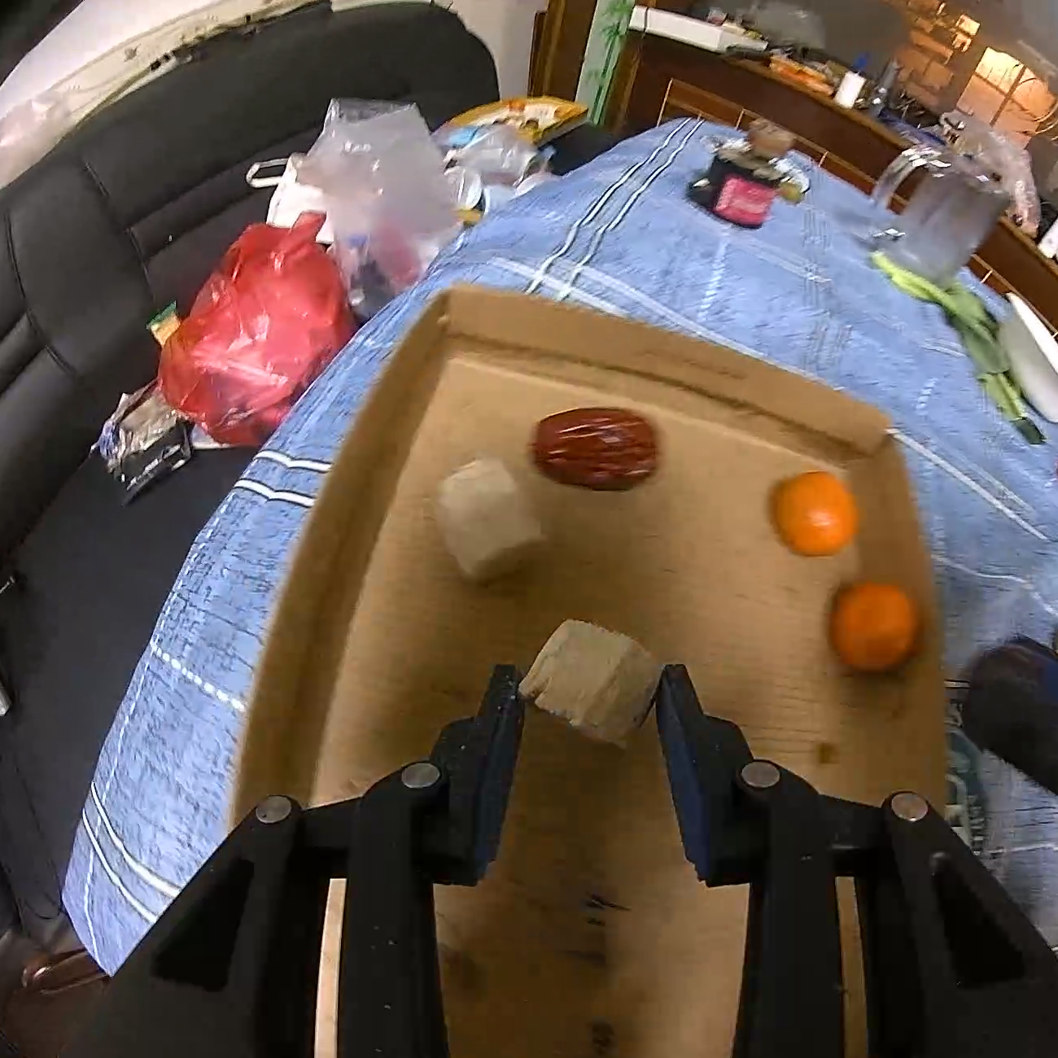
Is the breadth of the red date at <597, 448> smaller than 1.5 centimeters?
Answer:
No.
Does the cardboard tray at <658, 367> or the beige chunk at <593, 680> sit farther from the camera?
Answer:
The cardboard tray is further away.
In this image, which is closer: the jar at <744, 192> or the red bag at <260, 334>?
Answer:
It's the jar.
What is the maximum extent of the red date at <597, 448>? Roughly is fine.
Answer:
It measures roughly 4 centimeters.
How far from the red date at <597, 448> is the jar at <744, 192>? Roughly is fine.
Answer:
Approximately 29 centimeters.
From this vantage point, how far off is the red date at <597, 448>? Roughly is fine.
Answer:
Somewhere near 17 centimeters.
